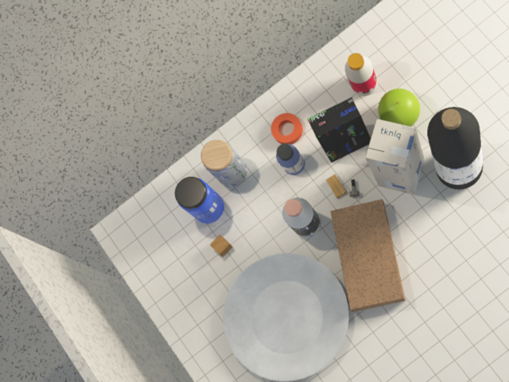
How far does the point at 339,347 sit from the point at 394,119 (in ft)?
1.43

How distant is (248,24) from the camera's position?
9.368ft

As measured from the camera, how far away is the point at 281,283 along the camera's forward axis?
2.04 meters

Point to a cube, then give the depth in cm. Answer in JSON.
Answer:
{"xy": [221, 245], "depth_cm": 205.6}

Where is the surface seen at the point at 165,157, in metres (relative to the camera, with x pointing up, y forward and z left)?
(0.087, 2.819, 0.236)

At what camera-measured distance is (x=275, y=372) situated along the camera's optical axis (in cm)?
198.9

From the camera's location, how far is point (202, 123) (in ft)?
9.24

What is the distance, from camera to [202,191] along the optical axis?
6.480 ft

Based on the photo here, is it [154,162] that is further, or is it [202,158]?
[154,162]

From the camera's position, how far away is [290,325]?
2014 mm

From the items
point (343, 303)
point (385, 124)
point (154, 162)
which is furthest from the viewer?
point (154, 162)

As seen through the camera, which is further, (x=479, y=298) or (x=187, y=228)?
(x=187, y=228)

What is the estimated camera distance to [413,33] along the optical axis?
2099 millimetres

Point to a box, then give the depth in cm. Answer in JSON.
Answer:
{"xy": [395, 156], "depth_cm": 183.6}

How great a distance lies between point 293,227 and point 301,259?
0.295 feet

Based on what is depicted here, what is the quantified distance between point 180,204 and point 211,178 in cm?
16.0

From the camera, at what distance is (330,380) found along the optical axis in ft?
6.49

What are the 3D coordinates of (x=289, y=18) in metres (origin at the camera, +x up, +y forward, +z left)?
(0.456, 2.833, -0.092)

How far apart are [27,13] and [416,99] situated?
1.42m
